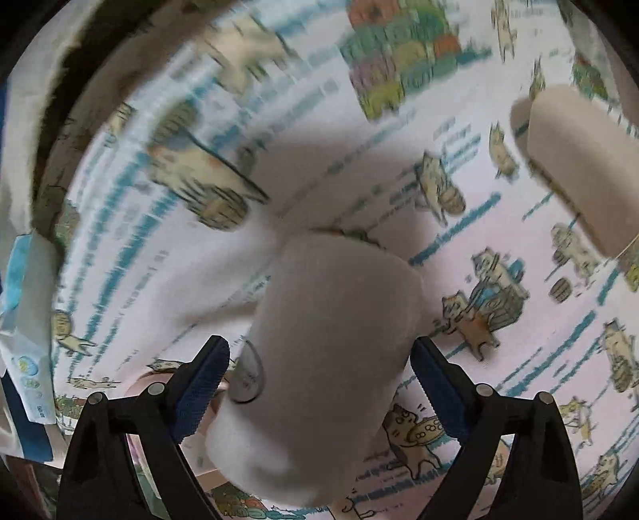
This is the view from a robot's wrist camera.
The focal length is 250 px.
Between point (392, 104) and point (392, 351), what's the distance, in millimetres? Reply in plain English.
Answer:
Between point (392, 104) and point (392, 351), the distance is 105 millimetres.
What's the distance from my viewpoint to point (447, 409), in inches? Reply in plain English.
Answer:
Seen from the camera, point (447, 409) lies at a depth of 2.7 inches.
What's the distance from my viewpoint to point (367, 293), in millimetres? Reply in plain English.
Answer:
In this image, the depth of point (367, 293) is roughly 91 millimetres.
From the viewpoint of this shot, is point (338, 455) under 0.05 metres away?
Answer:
no
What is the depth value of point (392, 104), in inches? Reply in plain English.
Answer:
Point (392, 104) is at a depth of 3.4 inches.
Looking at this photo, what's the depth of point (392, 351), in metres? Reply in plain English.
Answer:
In camera coordinates, point (392, 351) has a depth of 0.091 metres.
